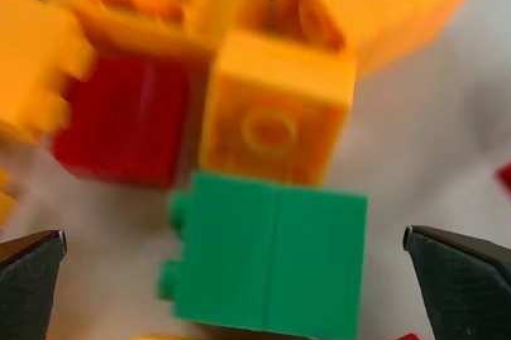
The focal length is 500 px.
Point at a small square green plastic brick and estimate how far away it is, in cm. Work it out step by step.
Position in the image: (216, 286)
Edges: (208, 322), (228, 177)
Apparent size = sqrt((228 - 208)^2 + (322 - 177)^2) = 146 px
Physical size: about 3.0 cm
Distance from the camera = focal length * physical size / apparent size = 500 * 3.0 / 146 = 10.3 cm
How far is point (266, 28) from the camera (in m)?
0.132
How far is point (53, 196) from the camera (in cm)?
13.7
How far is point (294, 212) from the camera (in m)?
0.104
